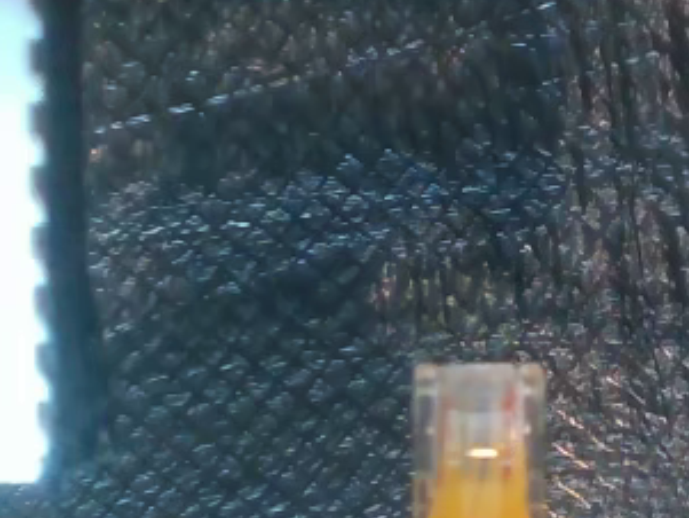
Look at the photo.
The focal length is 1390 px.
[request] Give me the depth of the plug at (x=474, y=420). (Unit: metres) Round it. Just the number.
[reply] 0.13
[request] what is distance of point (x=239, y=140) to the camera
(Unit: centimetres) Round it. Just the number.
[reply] 45
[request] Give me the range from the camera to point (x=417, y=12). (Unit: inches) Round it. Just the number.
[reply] 18
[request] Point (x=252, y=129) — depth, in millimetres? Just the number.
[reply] 452
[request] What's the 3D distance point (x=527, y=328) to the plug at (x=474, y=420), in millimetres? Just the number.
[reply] 315
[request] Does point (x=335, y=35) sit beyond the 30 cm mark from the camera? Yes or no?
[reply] yes
